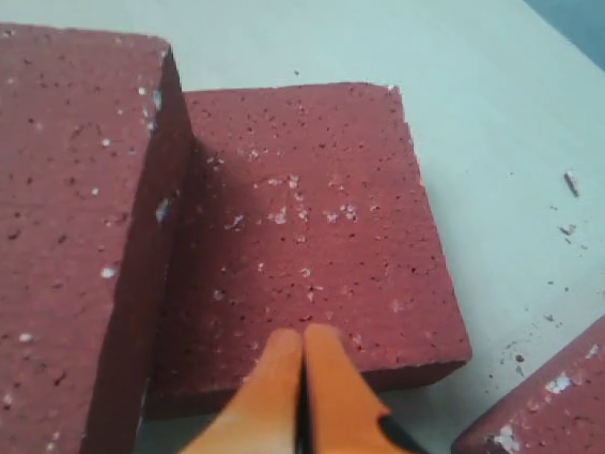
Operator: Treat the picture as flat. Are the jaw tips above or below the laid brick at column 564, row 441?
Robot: Above
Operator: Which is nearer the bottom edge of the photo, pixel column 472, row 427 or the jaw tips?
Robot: Pixel column 472, row 427
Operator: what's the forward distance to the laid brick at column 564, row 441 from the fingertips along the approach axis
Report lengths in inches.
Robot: Approximately 1.0 inches
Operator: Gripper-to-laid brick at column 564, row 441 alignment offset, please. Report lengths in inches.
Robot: Right 3.1 inches, down 1.8 inches
